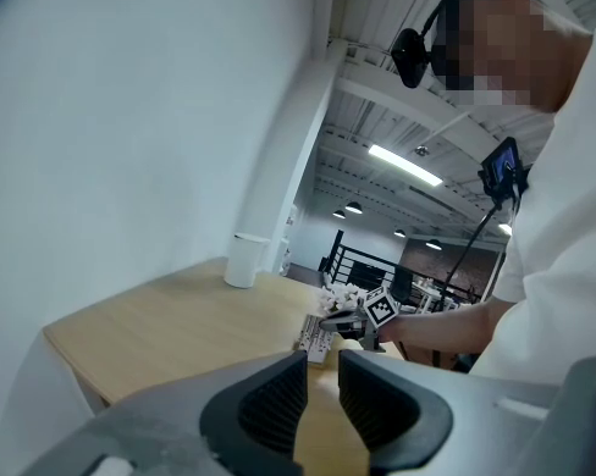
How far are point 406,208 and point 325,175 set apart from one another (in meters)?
2.12

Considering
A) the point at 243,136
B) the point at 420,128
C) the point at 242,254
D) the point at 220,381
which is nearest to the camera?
the point at 220,381

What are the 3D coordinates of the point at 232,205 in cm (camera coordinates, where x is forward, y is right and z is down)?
(114.9, -41.2, -20.7)

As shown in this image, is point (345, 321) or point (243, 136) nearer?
point (345, 321)

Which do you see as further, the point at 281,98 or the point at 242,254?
the point at 281,98

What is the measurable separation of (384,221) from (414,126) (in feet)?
8.04

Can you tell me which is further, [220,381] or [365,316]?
[365,316]

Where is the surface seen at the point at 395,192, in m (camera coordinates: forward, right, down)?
(4.050, 2.295, -1.137)

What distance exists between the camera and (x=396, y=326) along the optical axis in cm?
38.2

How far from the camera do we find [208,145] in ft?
2.33

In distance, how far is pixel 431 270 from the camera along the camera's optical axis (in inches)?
152.75

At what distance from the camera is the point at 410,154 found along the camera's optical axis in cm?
270.8

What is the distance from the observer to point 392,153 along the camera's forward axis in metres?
2.08

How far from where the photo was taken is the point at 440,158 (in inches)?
92.82

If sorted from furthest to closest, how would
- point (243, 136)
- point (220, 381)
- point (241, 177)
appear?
point (241, 177)
point (243, 136)
point (220, 381)

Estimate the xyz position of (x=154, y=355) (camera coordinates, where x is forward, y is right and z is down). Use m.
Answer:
(0.305, -0.320, 0.246)

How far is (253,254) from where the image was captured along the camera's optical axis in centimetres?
80.6

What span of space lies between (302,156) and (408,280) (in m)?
2.70

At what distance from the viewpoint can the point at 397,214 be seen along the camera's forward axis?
4.18 meters

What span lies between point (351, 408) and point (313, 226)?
4301 mm

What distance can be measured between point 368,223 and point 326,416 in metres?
4.31

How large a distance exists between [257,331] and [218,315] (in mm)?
138

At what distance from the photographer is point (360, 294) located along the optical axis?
614mm
